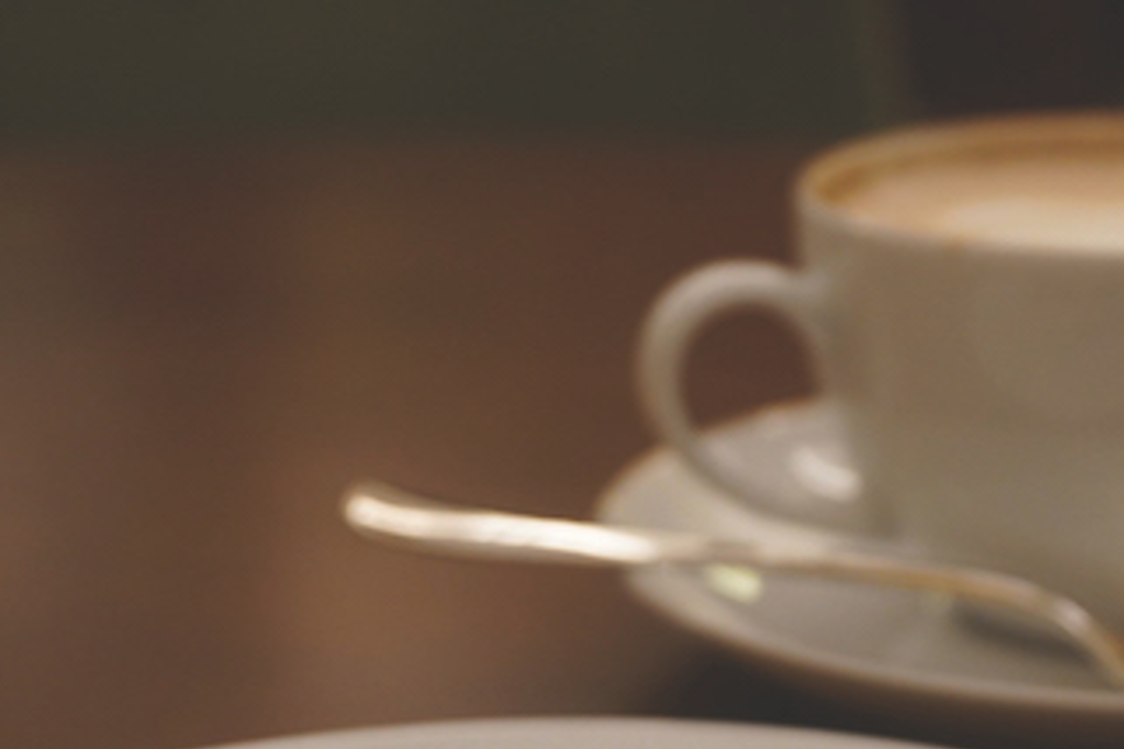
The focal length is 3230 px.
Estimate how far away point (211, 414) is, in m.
0.494
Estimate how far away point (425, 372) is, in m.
0.510
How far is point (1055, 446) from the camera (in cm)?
40.3
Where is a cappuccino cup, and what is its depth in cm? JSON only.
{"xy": [1118, 348], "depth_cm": 39.6}
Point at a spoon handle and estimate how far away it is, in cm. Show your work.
Position in the image: (670, 547)
Edges: (341, 512), (1076, 610)
Size in pixels = sqrt((1076 - 341)**2 + (610 - 512)**2) = 742 px
Physical size ~ 9.3 cm
Depth = focal length * physical size / size in pixels = 3230 * 9.3 / 742 = 40.5 cm
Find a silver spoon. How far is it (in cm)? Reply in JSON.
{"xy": [1118, 652], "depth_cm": 40.0}
